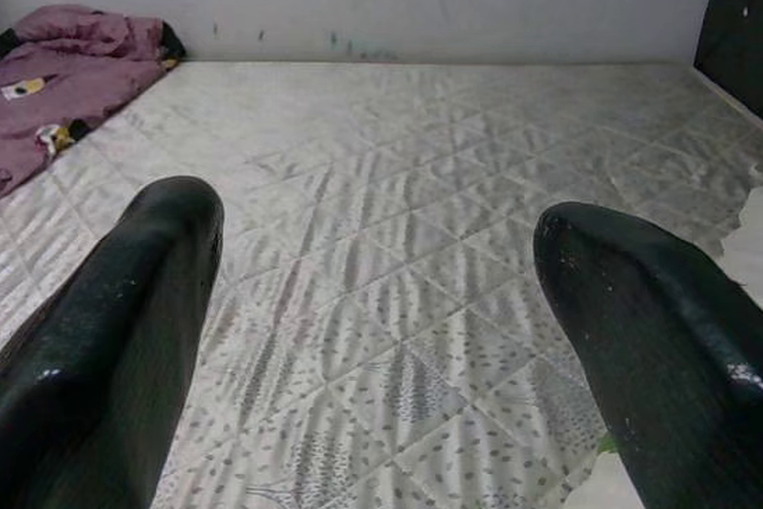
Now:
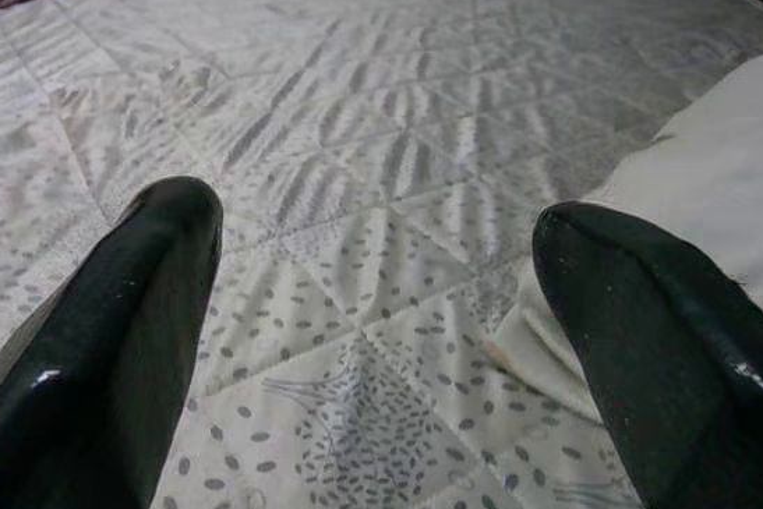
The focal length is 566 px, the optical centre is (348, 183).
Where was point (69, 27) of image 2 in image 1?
[72, 218]
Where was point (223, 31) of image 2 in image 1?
hidden
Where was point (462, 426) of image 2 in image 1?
out of view
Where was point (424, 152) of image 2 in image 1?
[421, 371]
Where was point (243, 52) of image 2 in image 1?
[240, 237]
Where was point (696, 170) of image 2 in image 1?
out of view
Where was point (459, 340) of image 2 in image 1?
out of view
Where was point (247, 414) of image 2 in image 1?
out of view
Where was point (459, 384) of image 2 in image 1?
out of view
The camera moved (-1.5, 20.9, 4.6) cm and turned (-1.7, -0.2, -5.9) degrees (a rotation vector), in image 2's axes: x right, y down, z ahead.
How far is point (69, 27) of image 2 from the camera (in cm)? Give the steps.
Same point in image 1: (72, 218)
Lens distortion: small
Corrected for the turn = (72, 218) rotated by (1.7, 0.2, 5.9) degrees = (73, 173)
Parallax in y = 173 - 27 = 146 px
Pixels from centre = 173 - 183 = -10 px
Depth = (focal length · move down - pixels from centre · move ahead) / parallax = (566 · 20.9 - (-10) · 4.6) / 146 = (11829.4 - (-46)) / 146 = 11875.4 / 146 = 81.3 cm
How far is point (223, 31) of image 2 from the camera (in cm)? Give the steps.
Same point in image 1: hidden, so can't triangulate
Estimated depth ≈ 81.5 cm
